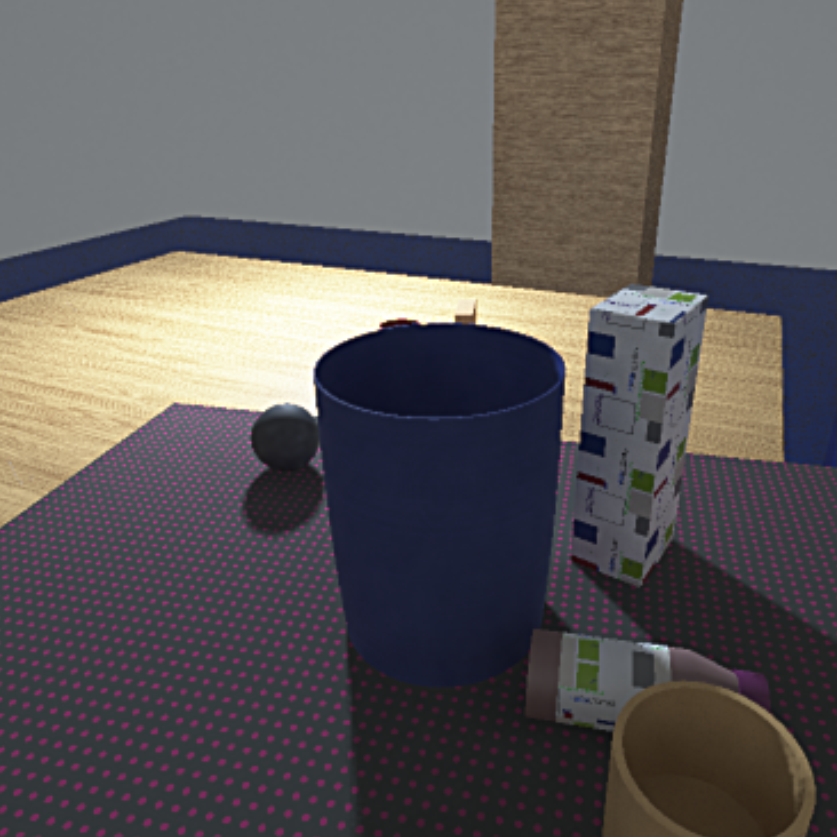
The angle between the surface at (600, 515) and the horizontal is 90 degrees.
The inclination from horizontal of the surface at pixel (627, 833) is 89 degrees.
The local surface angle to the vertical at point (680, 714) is 0 degrees.
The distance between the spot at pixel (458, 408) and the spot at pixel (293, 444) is 174 mm.
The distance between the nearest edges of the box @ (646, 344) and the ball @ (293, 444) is 226 mm.
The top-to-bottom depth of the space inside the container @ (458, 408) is 163 mm.
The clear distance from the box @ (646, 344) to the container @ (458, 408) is 31 mm.
